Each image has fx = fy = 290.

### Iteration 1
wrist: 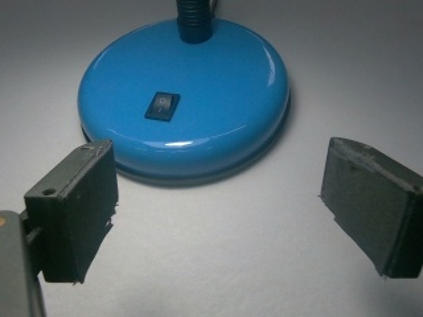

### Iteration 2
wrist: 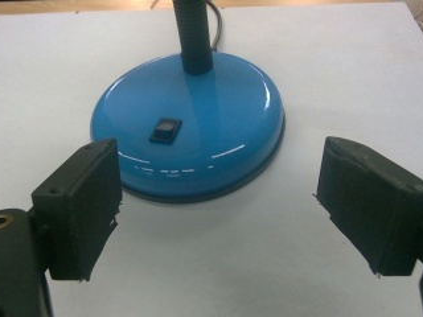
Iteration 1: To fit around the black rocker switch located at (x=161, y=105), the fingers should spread 0.6 in.
